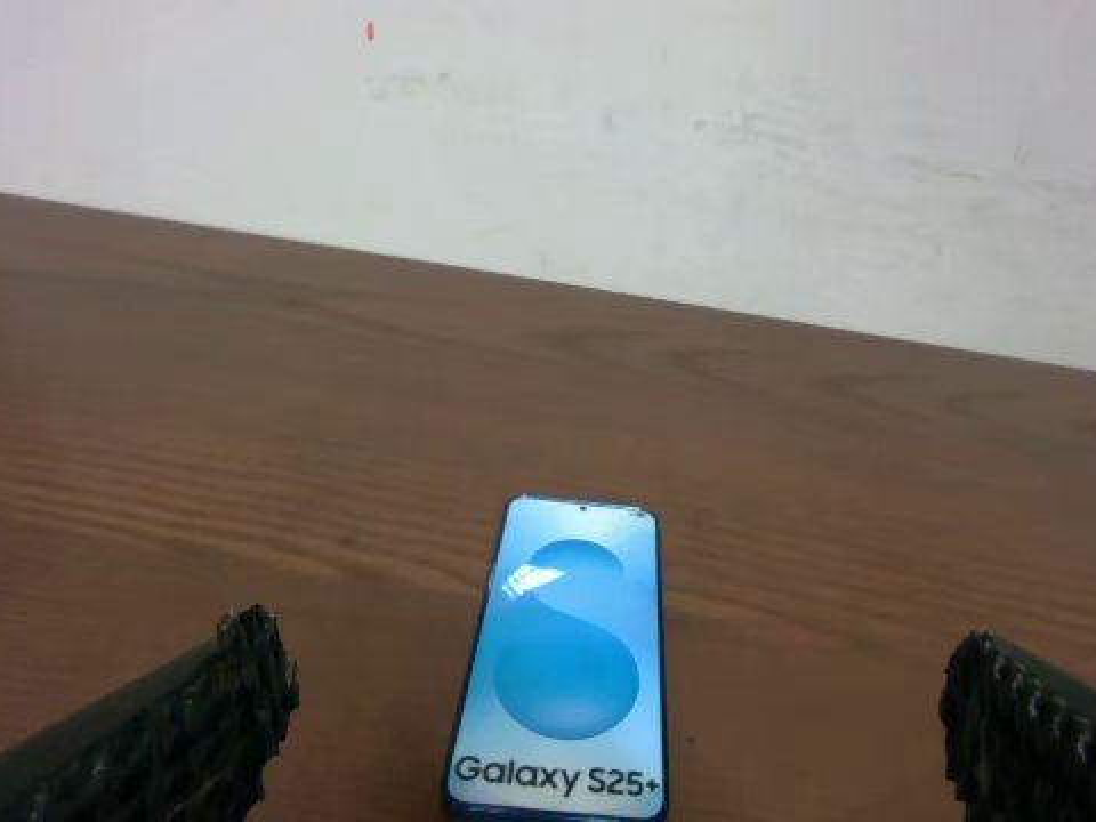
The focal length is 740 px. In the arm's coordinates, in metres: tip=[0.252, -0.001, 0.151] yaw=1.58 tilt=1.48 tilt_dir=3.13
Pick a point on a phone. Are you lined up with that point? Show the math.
Phone: pixel (558, 743)
Spot straight below the gripper: below the picture
Gap right in the picture ~ 0.005 m
Gap up in the picture ~ 0.095 m
Picture right, in the arm's axes = (cos(yaw), sin(yaw)) = (cos(1.58), sin(1.58)) = (-0.009, 1.000)
Picture up, in the arm's axes = (-sin(yaw), cos(yaw)) = (-1.000, -0.009)
Move = gap right * picture right + gap up * picture up = 0.005 * (-0.009, 1.000) + 0.095 * (-1.000, -0.009) = (-0.095, 0.004) m
Goal = tip + move = (0.252, -0.001) + (-0.095, 0.004) = (0.157, 0.003) m
Length of the move = sqrt((-0.095)**2 + 0.004**2) = 0.095 m
Lined up (within 0.02 m)? 0.095 >= 0.02, so no
